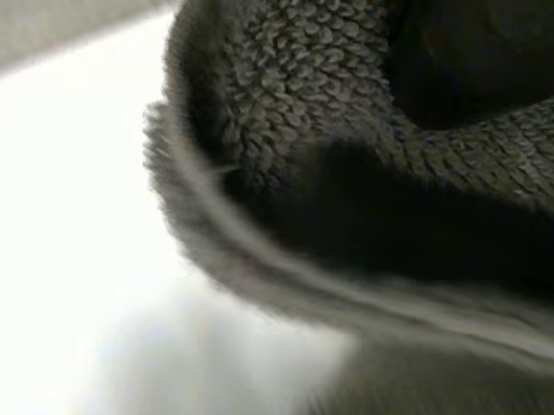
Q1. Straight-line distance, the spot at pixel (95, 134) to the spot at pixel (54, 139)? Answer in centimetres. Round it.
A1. It's about 3 centimetres.

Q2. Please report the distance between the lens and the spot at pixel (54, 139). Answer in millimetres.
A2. It's roughly 491 millimetres from the lens.

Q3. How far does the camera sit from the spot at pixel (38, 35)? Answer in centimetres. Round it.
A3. The spot at pixel (38, 35) sits about 65 centimetres away.

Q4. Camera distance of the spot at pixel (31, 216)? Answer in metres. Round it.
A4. Maybe 0.41 metres.

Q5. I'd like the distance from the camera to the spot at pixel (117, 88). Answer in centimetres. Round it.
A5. I'd say 54 centimetres.

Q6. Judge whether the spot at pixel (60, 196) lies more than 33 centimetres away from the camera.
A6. yes

